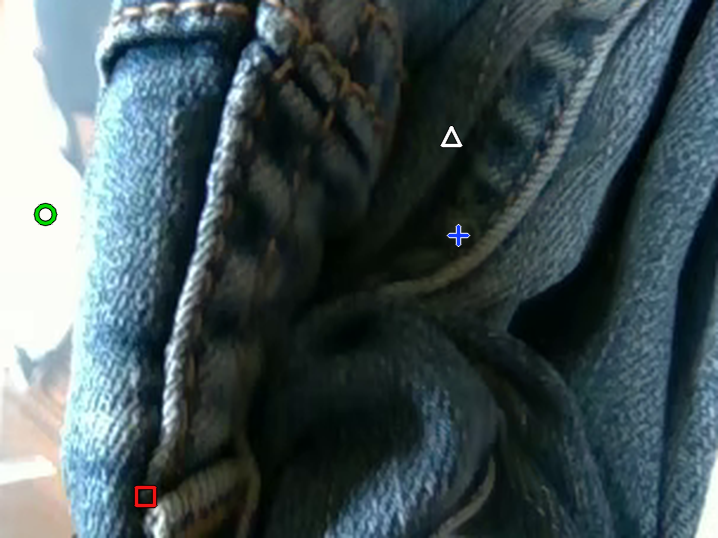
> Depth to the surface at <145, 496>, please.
Roughly 6.2 cm.
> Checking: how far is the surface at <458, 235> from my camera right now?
8.7 cm.
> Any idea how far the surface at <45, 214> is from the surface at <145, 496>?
roughly 40.7 cm
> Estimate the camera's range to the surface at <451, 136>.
Roughly 8.7 cm.
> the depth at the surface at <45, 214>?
About 43.0 cm from the camera.
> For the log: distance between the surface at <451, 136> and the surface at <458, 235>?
Looks like 1.1 cm.
